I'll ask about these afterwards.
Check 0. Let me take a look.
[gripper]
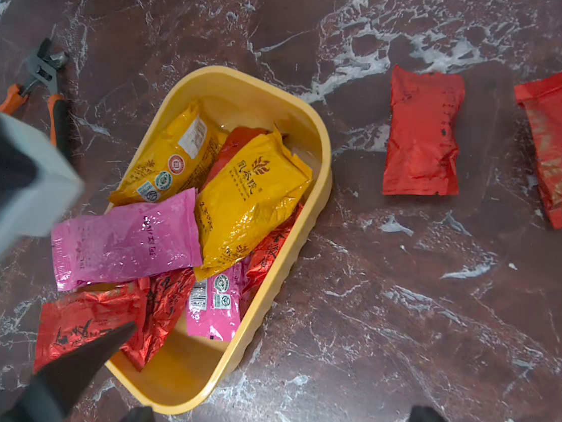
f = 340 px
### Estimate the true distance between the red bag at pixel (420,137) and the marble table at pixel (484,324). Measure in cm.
13.4 centimeters.

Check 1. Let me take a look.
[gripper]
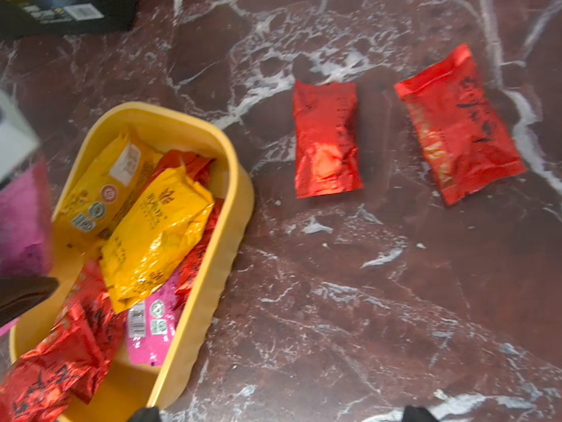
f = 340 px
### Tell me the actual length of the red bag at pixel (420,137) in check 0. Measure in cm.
9.2 centimeters.

